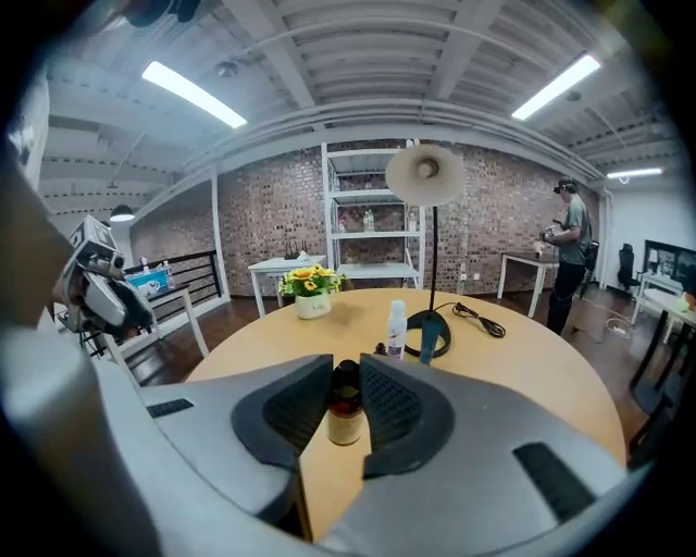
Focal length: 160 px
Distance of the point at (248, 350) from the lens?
38.2 cm

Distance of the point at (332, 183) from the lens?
190.9 cm

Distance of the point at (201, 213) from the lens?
259.1 cm

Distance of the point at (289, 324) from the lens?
51.8 cm

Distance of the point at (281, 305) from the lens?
240.3 cm

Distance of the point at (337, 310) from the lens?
60.8 cm

